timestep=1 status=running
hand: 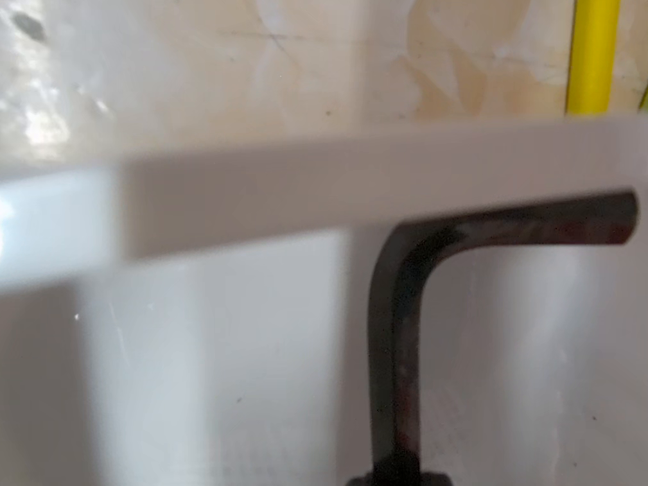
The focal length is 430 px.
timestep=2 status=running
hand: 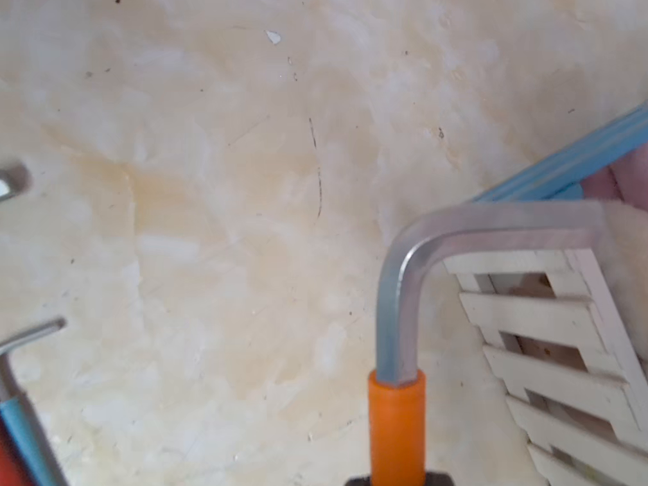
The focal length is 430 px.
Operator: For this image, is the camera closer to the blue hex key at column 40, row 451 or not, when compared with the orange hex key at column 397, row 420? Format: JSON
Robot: {"result": false}
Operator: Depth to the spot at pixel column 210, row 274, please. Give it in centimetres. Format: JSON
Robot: {"result_cm": 21.7}
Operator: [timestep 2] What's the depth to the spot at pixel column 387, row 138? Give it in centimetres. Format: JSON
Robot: {"result_cm": 23.9}
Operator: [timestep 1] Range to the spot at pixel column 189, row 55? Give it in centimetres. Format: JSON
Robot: {"result_cm": 8.8}
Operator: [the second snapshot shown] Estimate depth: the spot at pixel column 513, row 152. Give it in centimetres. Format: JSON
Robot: {"result_cm": 25.4}
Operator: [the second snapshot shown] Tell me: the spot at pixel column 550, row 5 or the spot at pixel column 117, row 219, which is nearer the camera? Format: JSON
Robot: {"result": "spot at pixel column 117, row 219"}
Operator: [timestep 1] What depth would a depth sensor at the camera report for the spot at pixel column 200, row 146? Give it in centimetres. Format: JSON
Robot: {"result_cm": 9.2}
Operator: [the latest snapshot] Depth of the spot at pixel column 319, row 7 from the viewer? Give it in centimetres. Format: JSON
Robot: {"result_cm": 23.7}
